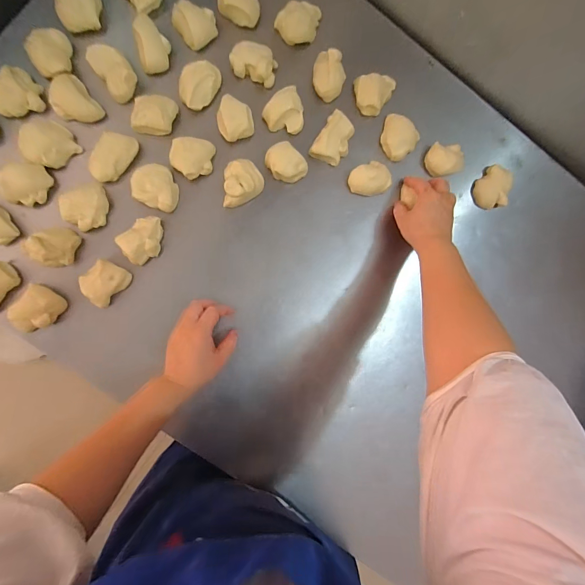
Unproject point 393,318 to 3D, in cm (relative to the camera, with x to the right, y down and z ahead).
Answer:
(17.6, 4.5, 57.2)

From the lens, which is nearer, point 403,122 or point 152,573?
point 152,573

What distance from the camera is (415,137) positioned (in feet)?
1.824

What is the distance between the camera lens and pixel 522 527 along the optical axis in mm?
196

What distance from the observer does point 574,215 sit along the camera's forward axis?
613 mm

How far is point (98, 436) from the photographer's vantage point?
372 mm

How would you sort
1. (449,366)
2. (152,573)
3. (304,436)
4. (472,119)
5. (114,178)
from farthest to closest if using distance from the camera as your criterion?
1. (472,119)
2. (304,436)
3. (114,178)
4. (449,366)
5. (152,573)

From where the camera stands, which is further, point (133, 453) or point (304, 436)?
point (304, 436)

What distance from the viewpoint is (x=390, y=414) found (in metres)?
0.544

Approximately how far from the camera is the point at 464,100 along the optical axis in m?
0.627

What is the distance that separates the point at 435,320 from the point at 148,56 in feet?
1.855

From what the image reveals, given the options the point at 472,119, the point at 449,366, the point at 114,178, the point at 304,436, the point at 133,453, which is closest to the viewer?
the point at 449,366

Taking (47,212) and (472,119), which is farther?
(472,119)

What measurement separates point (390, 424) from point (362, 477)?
0.309 feet

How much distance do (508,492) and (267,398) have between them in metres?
0.401

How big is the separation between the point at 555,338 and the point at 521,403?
1.566 ft

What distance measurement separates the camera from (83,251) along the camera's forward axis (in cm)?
51.8

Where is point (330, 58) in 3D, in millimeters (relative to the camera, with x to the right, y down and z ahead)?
(61, -377, 527)

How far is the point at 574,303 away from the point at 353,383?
18.00 inches

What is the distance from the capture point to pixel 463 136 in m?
0.653

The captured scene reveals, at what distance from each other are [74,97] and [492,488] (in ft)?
2.221

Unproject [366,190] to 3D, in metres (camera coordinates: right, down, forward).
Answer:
(0.124, -0.171, 0.549)

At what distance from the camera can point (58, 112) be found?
497 millimetres
